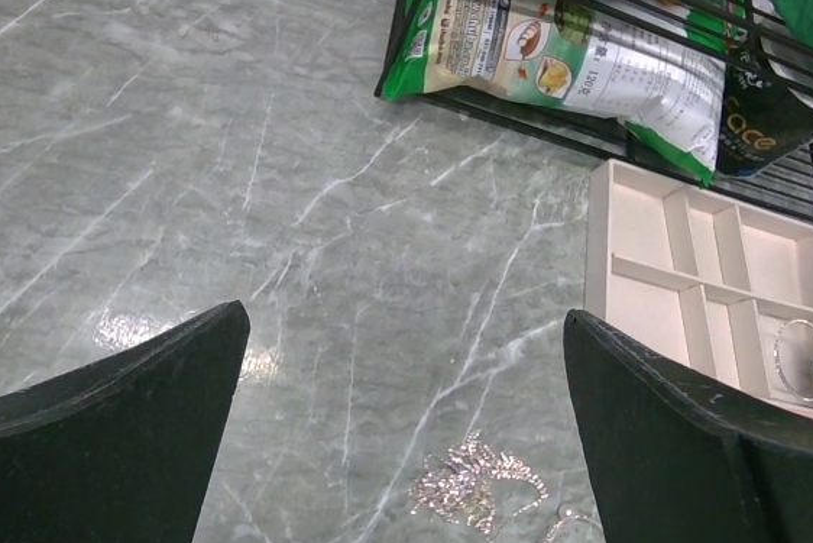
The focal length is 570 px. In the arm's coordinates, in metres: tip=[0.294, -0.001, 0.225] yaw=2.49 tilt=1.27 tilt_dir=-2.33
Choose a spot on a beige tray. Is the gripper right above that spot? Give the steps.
Beige tray: at (697, 272)
Going straight down, the gripper lands at: (298, 401)
Error right in the image ≈ 0.296 m
Error up in the image ≈ 0.108 m
Image right, in the arm's axes = (cos(yaw), sin(yaw)) = (cos(2.49), sin(2.49)) = (-0.795, 0.606)
Image up, in the arm's axes = (-sin(yaw), cos(yaw)) = (-0.606, -0.795)
Move = error right × image right + error up × image up = 0.296 × (-0.795, 0.606) + 0.108 × (-0.606, -0.795) = (-0.301, 0.094) m
New position = tip + move = (0.294, -0.001) + (-0.301, 0.094) = (-0.007, 0.093) m
Distance to move = √((-0.301)² + 0.094²) = 0.315 m
Lined up (within 0.02 m)? 0.315 ≥ 0.02, so no
